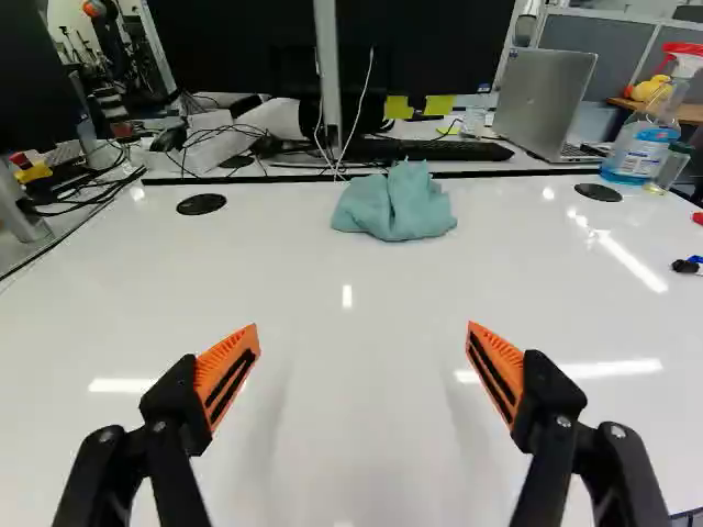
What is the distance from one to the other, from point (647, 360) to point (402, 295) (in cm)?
25.9

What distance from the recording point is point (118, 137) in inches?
28.55

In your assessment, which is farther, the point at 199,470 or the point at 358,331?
the point at 358,331

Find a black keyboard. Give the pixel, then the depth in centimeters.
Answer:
[441, 150], 66.1 centimeters

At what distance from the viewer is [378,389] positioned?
0.240m

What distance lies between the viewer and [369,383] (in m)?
0.243

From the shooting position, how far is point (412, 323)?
0.297m

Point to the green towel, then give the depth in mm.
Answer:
(395, 204), 455 mm

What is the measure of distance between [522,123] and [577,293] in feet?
2.039

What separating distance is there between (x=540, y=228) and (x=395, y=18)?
20.25 inches

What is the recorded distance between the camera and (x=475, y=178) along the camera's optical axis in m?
0.611

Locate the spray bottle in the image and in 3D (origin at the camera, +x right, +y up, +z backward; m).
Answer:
[639,148], at (0.596, 0.268, -0.543)

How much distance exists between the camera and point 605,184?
586mm

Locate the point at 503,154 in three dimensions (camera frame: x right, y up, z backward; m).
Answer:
(0.360, 0.303, -0.661)

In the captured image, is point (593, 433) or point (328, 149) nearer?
point (593, 433)

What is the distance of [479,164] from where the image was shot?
66.5cm

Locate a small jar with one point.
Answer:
(672, 167)

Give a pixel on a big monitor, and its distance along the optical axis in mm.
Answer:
(441, 43), 571 mm

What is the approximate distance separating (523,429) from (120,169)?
107.2 cm

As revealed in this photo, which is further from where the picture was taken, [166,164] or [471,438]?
[166,164]

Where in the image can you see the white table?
(342,328)

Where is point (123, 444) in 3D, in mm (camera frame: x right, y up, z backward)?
(-94, -68, -101)

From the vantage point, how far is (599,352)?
268mm
